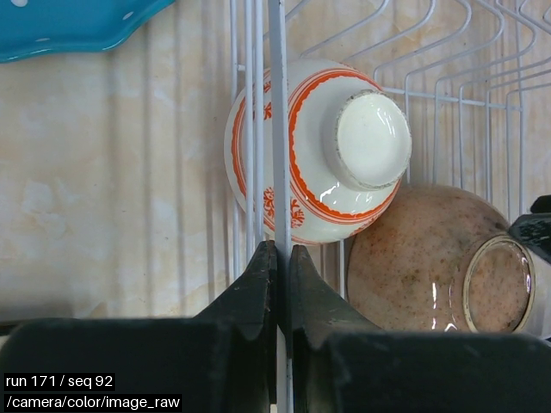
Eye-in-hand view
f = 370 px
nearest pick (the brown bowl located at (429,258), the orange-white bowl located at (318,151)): orange-white bowl
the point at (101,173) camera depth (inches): 8
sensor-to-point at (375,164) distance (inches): 7
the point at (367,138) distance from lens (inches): 7
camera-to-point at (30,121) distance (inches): 8
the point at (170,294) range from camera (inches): 9
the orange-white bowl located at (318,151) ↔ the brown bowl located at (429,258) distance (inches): 4
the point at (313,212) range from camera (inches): 7
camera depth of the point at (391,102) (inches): 7
